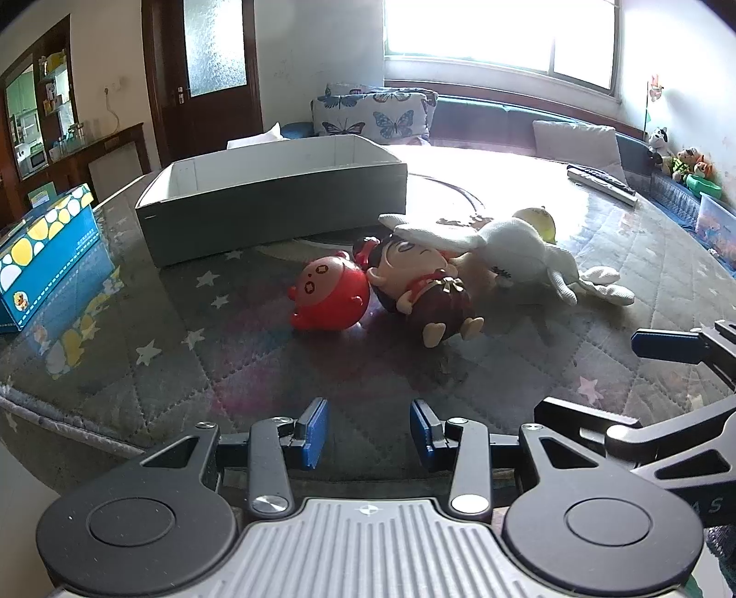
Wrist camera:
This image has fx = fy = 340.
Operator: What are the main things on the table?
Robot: Open box, blue box, doll, round toy, plush rabbit
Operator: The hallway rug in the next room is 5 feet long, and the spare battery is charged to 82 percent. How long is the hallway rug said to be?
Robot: 5 feet
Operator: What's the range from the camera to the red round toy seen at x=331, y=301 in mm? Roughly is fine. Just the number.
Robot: 203
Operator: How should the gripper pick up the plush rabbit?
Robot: Gently, by its soft body
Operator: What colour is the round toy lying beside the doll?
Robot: The round toy is red.
